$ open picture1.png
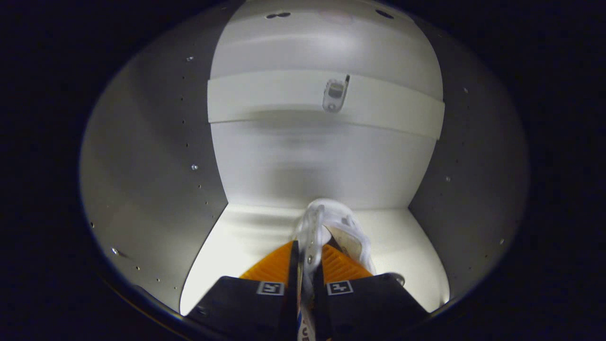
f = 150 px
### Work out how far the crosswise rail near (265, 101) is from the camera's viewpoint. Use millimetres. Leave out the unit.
207

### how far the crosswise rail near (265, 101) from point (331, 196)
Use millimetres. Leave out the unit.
226

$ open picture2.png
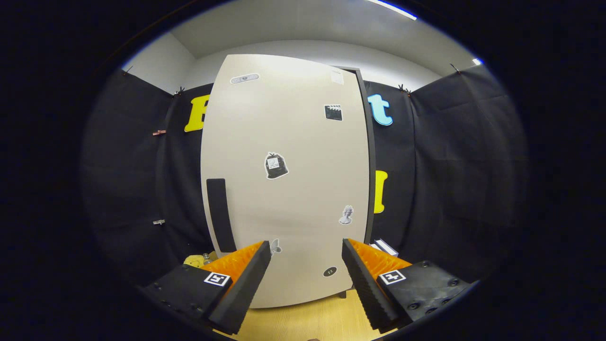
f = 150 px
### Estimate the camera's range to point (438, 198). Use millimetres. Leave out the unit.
684

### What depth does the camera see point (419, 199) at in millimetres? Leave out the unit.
817

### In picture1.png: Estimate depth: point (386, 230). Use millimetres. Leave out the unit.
233

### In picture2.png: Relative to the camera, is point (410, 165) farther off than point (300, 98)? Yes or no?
yes

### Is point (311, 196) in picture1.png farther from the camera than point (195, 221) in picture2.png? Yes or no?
no

